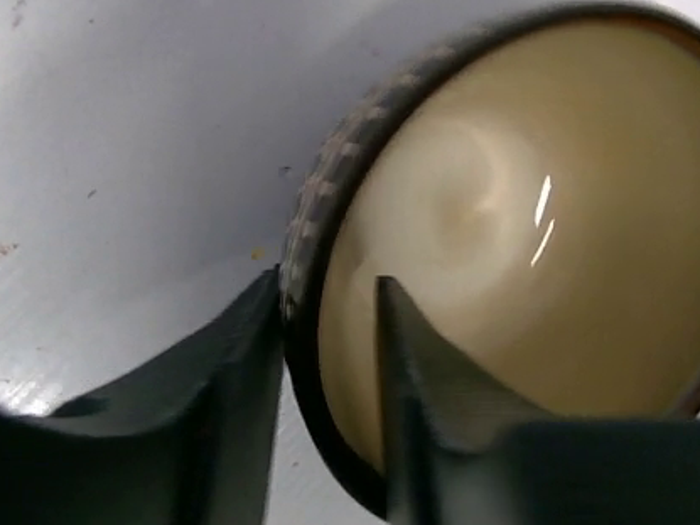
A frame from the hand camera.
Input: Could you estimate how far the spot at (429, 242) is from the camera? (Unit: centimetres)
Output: approx. 16.8 centimetres
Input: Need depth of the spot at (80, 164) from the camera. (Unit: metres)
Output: approx. 0.139 metres
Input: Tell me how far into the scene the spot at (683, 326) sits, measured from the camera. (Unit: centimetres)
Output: approx. 15.9 centimetres
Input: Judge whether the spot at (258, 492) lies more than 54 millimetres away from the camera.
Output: yep
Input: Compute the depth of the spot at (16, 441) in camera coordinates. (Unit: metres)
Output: approx. 0.039 metres
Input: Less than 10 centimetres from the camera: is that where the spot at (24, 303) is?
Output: nope
